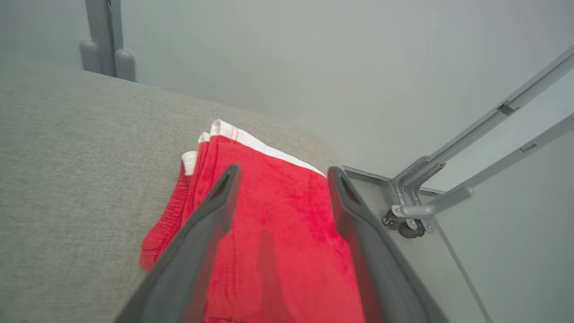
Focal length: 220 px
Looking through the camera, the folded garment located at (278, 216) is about 195 millimetres away.
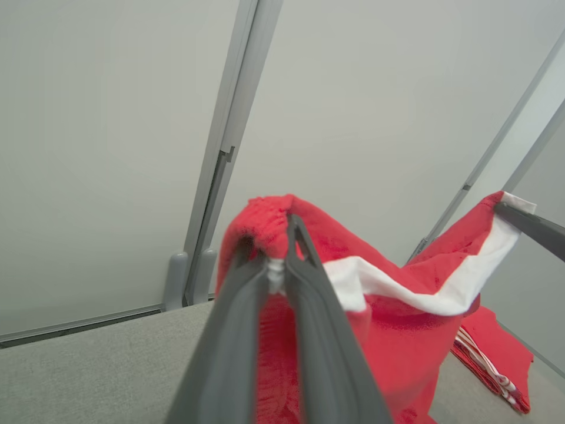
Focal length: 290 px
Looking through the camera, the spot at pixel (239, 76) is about 512 millimetres away.
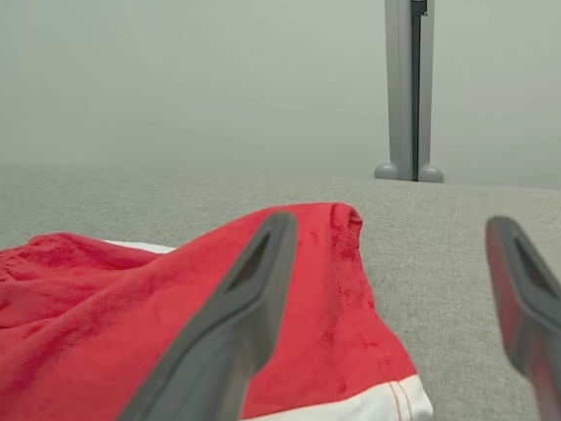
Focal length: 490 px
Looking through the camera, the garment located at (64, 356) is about 242 millimetres away.
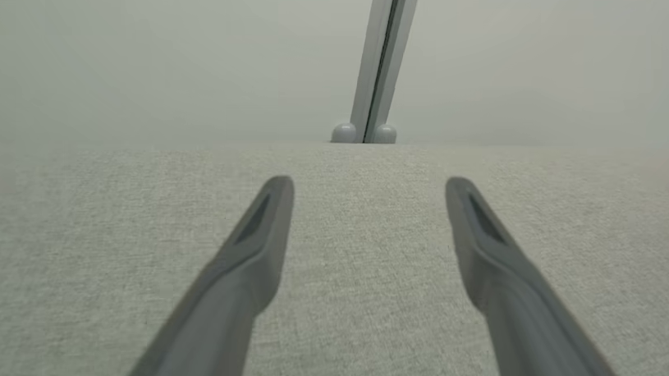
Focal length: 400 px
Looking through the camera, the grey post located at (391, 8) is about 578 millimetres away.
